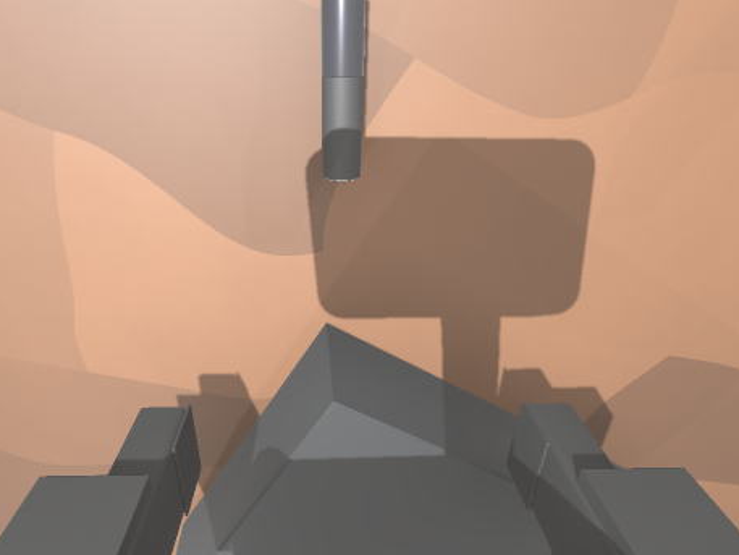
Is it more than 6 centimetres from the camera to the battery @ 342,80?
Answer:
Yep.
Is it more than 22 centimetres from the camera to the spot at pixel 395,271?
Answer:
Nope.
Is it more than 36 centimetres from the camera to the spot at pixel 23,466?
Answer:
Nope.
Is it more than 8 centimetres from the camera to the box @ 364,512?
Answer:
Yep.
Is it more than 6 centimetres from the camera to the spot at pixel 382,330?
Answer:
Yep.
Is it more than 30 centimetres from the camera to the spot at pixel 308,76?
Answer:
Nope.
